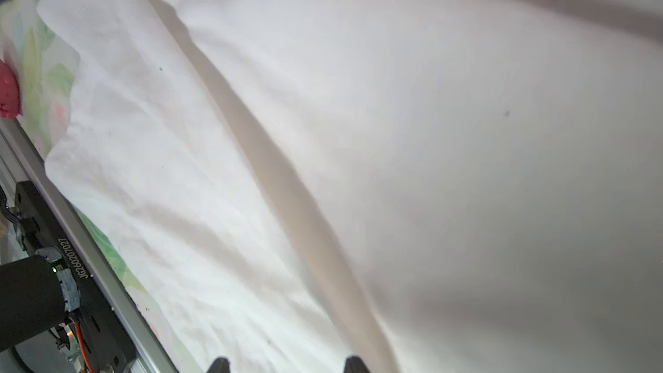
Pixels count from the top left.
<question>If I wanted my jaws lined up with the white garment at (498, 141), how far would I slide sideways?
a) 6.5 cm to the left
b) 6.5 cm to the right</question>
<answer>b</answer>
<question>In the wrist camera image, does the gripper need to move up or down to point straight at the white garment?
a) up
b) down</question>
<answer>a</answer>
